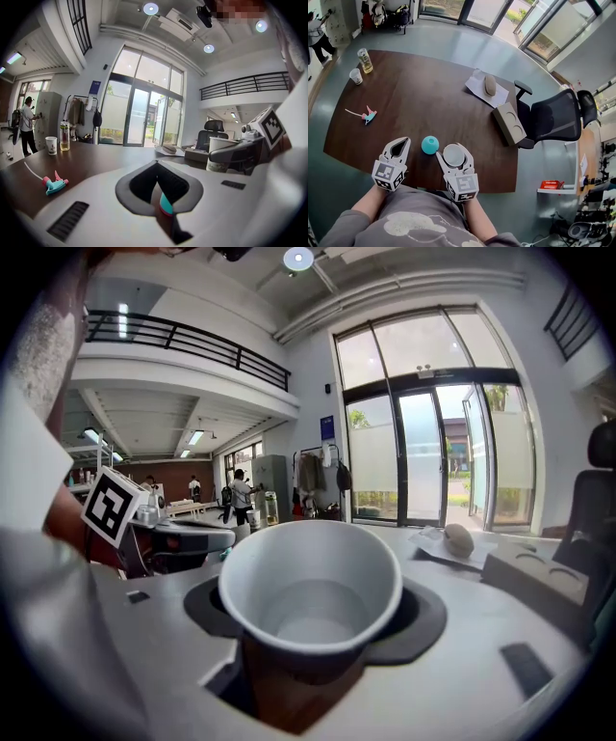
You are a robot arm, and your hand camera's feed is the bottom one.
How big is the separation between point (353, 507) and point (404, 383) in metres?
2.491

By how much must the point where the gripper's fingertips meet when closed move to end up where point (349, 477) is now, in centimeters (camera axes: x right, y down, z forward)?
(63.3, -23.3, 214.1)

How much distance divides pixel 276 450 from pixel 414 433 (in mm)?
3079

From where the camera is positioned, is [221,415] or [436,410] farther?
[221,415]

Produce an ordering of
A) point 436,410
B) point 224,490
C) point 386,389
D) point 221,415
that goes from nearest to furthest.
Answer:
point 436,410 < point 386,389 < point 221,415 < point 224,490

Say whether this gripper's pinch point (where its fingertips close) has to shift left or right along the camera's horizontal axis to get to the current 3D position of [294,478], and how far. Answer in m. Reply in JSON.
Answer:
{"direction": "left", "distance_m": 0.305}

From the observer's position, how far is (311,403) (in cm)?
281.2

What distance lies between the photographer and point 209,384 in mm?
1569

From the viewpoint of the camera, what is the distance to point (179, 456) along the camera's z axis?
509.9 cm

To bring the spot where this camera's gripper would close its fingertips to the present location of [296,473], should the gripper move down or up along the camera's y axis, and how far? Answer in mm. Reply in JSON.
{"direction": "up", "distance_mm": 339}

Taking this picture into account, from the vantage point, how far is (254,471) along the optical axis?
3.641m

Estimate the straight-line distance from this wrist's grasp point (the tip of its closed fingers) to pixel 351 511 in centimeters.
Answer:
292.4

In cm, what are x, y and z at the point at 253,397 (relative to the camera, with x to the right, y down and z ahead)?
(-98.7, -158.6, 218.1)

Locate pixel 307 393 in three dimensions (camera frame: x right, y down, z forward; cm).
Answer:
(-6.3, -205.3, 283.6)

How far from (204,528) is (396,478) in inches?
106.59

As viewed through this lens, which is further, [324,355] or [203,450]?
[203,450]

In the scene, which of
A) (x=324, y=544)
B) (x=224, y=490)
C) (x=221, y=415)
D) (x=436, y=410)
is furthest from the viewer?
(x=224, y=490)

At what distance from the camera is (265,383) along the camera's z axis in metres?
2.257

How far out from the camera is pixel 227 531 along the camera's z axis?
0.587 ft

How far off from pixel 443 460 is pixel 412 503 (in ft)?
2.849

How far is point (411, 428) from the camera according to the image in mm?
2036

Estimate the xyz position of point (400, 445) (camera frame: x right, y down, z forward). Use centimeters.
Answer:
(150.5, -72.4, 215.9)

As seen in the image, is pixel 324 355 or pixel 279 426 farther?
pixel 279 426

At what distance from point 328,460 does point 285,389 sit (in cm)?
215.6

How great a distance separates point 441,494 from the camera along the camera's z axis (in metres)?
1.850

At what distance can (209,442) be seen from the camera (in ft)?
15.896

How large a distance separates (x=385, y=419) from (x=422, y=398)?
0.760 m
